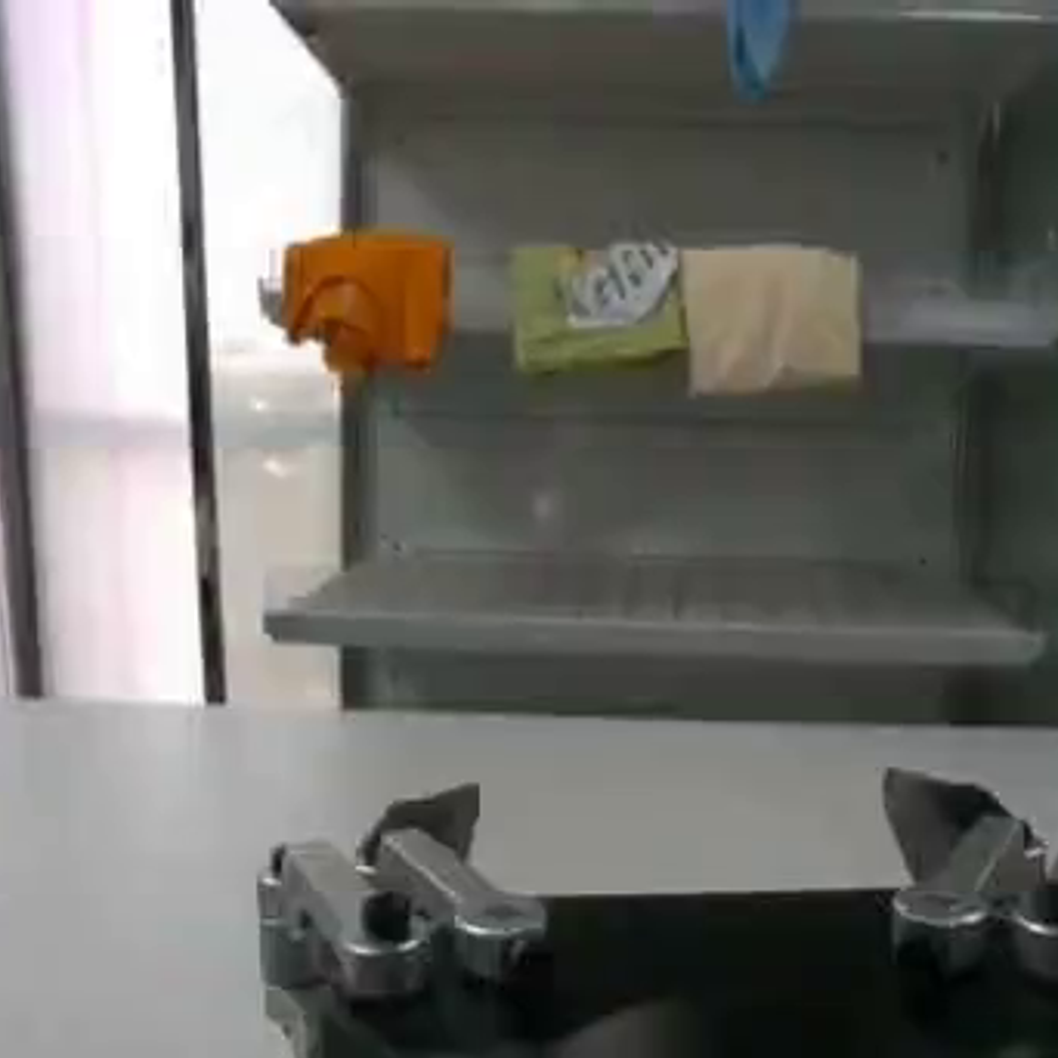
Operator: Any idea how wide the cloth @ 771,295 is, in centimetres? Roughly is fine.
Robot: 19
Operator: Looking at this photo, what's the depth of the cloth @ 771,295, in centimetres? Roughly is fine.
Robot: 112
